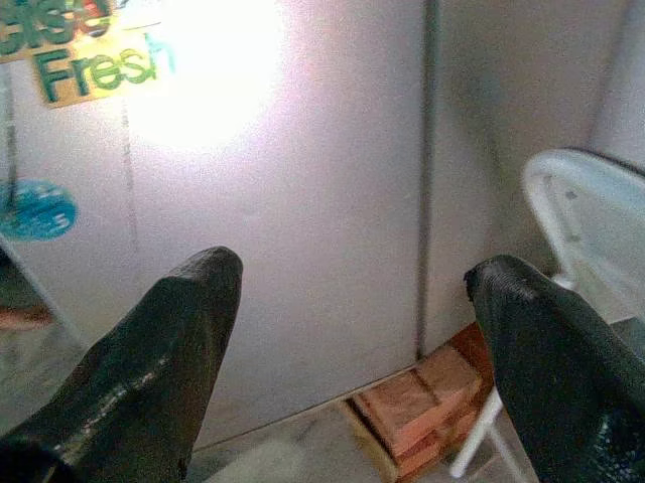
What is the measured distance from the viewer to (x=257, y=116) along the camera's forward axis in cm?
39.5

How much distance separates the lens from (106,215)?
38.7cm

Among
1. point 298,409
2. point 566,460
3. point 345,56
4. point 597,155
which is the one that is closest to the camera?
point 566,460

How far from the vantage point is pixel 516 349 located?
0.080 metres

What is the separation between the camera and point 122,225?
0.399 meters

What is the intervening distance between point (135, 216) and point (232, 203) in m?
0.095

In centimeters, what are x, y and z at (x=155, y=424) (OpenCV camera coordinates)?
(-2.5, 2.8, 6.1)

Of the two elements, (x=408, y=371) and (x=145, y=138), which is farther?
(x=408, y=371)

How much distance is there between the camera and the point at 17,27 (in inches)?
11.18

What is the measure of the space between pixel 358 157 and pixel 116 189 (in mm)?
256

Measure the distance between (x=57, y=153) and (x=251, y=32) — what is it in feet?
0.628

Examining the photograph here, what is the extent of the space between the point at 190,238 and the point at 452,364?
1.935ft

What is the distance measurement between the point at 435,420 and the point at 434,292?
0.256 meters

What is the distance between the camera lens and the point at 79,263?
40.2 centimetres

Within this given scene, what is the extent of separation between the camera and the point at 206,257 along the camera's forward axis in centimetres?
9.2

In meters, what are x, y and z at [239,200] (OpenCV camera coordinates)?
(-0.089, -0.039, 0.438)

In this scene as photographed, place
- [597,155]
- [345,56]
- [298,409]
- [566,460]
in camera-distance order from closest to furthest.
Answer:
[566,460] → [597,155] → [345,56] → [298,409]

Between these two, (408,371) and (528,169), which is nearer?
(528,169)

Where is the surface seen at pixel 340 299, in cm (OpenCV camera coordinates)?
(2.6, 9.2, 60.4)

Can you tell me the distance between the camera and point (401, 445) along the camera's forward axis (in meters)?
0.774

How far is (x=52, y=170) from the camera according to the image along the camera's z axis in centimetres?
34.6

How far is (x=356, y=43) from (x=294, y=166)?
137 millimetres

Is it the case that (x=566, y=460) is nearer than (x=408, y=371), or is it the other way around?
(x=566, y=460)
